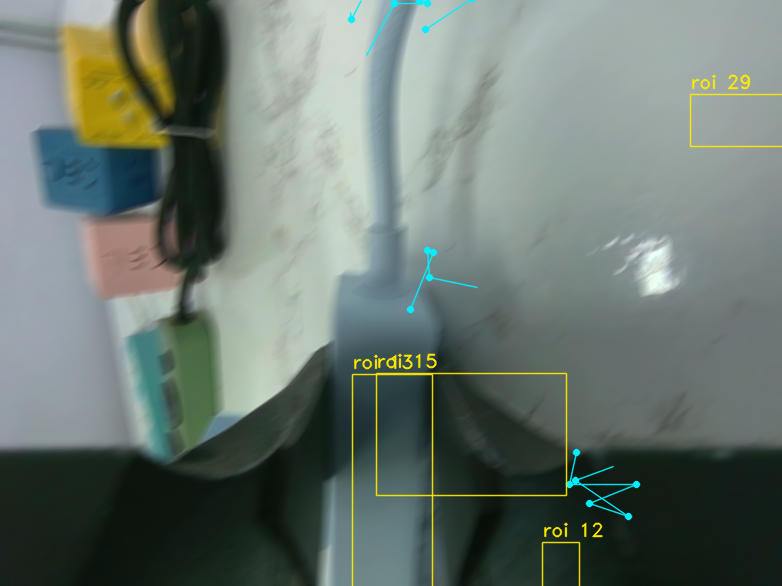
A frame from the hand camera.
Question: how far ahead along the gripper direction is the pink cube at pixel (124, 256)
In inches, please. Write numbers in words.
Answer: Seven inches

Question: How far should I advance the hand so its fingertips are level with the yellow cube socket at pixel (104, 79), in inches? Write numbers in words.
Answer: Nine inches

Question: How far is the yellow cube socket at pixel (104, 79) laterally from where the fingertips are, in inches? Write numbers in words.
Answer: Left by seven inches

